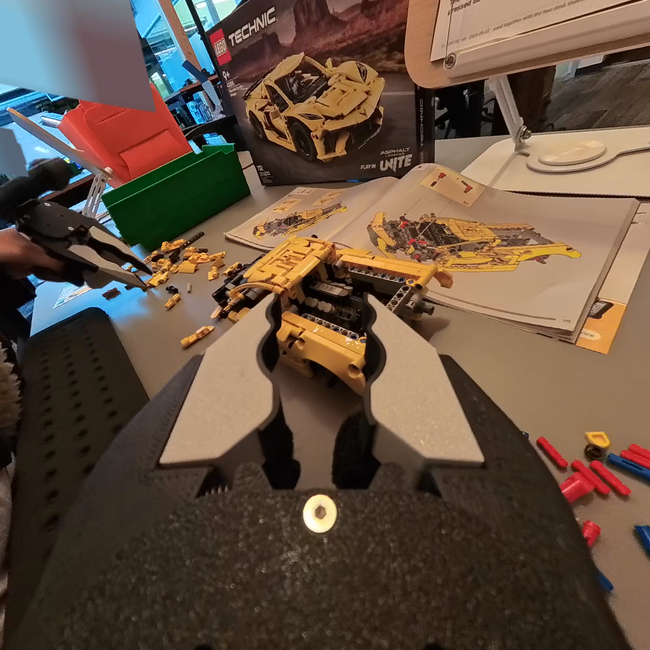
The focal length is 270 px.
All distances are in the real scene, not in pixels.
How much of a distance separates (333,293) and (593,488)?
0.181 meters

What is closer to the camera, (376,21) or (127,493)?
(127,493)

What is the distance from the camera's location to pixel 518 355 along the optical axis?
0.616 feet

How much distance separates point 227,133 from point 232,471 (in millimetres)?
1344

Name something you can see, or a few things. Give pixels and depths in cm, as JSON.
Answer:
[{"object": "open instruction booklet", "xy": [457, 224], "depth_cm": 29.7}, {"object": "green bin", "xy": [175, 196], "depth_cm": 55.1}, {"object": "half-built yellow car", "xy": [327, 291], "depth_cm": 22.5}, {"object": "grey table", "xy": [493, 369], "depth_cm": 18.6}]

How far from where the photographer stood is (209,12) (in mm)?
4531

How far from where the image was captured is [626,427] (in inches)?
5.64

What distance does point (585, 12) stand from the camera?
0.687 ft

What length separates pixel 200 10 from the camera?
448.3 centimetres

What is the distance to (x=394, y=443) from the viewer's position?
6.7 centimetres

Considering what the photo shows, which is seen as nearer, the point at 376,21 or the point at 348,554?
the point at 348,554

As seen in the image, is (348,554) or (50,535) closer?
(348,554)

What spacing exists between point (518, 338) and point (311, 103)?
1.584 ft

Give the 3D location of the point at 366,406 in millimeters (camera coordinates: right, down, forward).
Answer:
(12, 22, 75)

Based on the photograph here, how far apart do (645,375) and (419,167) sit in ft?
1.032

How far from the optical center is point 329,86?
0.421 meters

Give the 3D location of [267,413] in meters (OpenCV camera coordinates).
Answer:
(-0.015, 0.024, 0.073)

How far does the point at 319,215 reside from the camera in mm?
430
